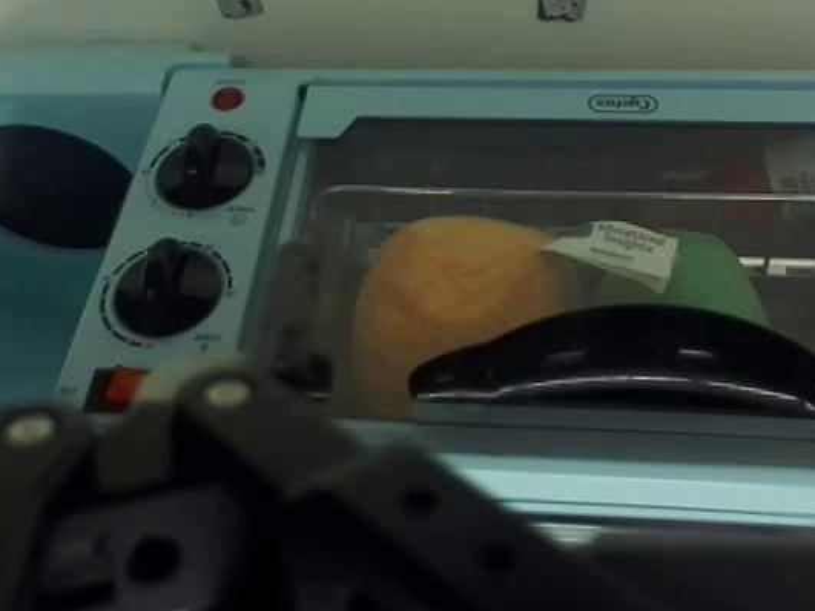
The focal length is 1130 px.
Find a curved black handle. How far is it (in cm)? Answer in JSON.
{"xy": [607, 353], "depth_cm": 31.0}
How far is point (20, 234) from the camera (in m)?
0.535
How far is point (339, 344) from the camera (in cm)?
36.9
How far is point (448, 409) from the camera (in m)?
0.331
